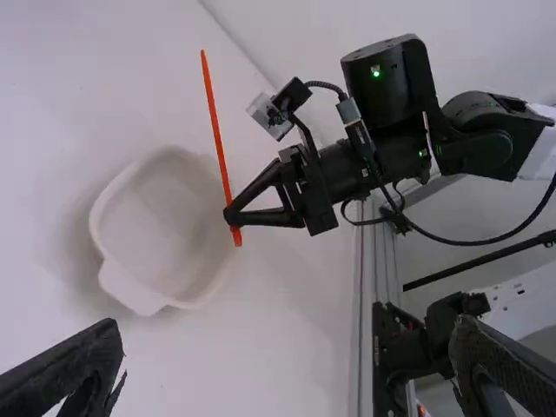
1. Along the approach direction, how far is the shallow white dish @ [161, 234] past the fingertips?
25.9 cm
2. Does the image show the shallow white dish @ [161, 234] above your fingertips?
Yep
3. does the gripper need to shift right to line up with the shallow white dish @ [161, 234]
Nope
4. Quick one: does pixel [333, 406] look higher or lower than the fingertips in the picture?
Lower
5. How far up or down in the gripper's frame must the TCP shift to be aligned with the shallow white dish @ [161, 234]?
Down: 11.7 cm
